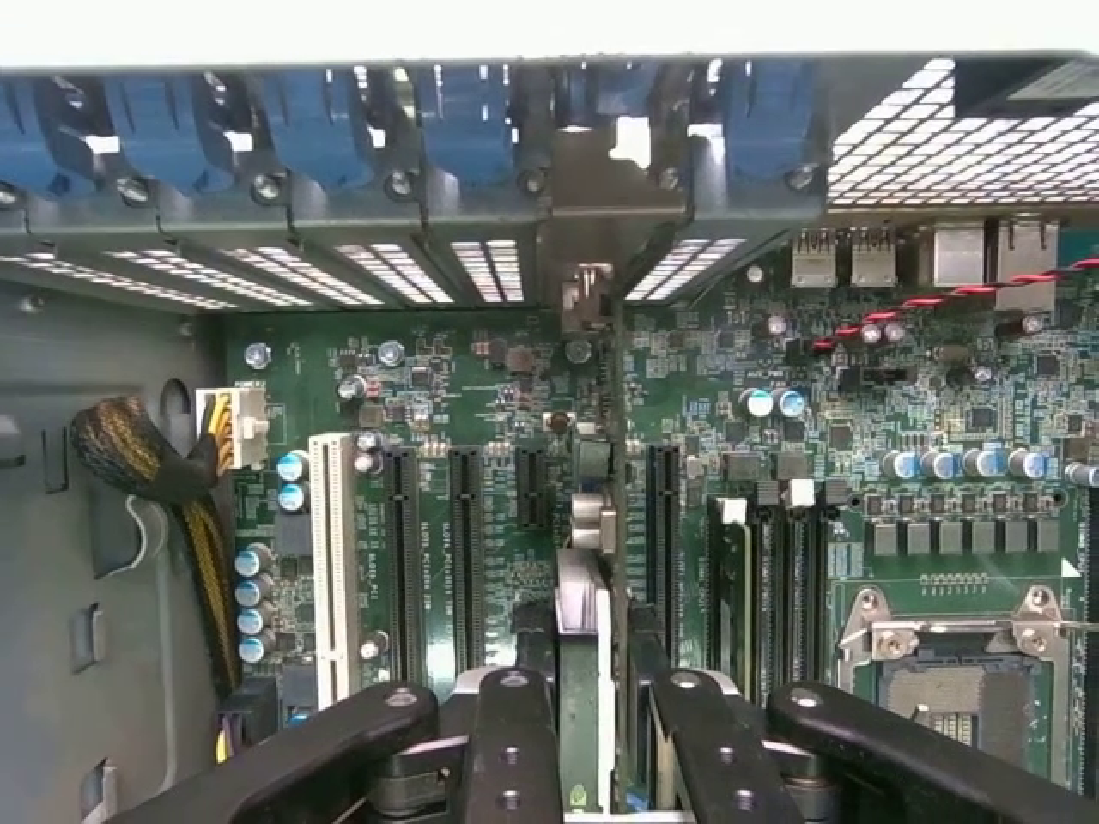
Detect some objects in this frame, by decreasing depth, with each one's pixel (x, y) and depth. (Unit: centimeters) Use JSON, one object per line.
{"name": "black PCI slot", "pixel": [407, 634], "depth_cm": 21.3}
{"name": "green motherboard", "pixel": [898, 524], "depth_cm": 21.2}
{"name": "blue capacitor", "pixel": [789, 404], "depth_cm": 20.9}
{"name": "black PCI slot", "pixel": [531, 474], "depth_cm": 20.8}
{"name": "black PCI slot", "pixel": [466, 483], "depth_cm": 20.7}
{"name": "blue capacitor", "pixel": [904, 466], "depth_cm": 20.7}
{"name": "blue capacitor", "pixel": [256, 557], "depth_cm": 20.6}
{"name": "blue capacitor", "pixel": [251, 591], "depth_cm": 20.6}
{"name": "black PCI slot", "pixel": [661, 460], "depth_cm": 20.6}
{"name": "blue capacitor", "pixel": [292, 498], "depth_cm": 20.5}
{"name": "blue capacitor", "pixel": [291, 467], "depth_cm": 20.5}
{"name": "white PCI slot", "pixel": [330, 454], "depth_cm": 19.9}
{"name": "white power connector", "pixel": [249, 424], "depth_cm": 19.2}
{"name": "black cable bundle", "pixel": [117, 440], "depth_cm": 14.4}
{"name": "blue plastic clip", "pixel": [43, 150], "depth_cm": 9.0}
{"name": "blue plastic clip", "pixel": [167, 129], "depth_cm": 8.8}
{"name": "blue plastic clip", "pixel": [766, 107], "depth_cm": 8.8}
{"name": "blue plastic clip", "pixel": [318, 122], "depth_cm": 8.7}
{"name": "blue plastic clip", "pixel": [462, 110], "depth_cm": 8.7}

